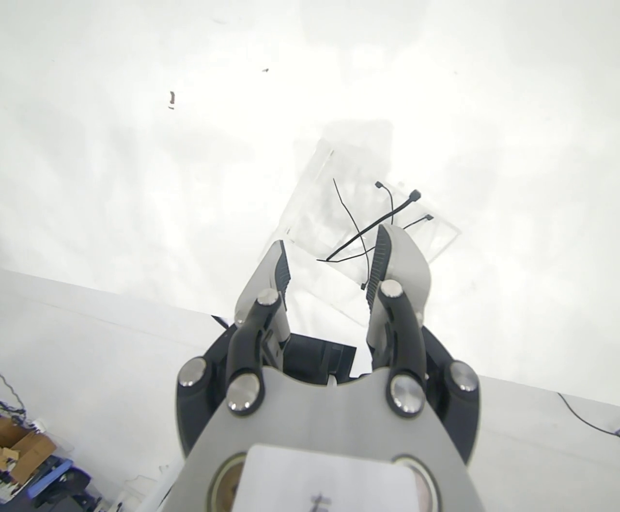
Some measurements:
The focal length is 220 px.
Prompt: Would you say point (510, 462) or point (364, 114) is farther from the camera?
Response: Point (510, 462)

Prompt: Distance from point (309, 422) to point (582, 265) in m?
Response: 0.218 m

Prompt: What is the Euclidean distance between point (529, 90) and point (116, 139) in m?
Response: 0.301 m

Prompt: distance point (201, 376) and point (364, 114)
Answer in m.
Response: 0.160 m

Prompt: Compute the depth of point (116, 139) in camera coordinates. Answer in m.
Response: 0.183 m

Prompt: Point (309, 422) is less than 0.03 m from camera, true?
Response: No

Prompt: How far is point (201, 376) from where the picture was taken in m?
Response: 0.068 m

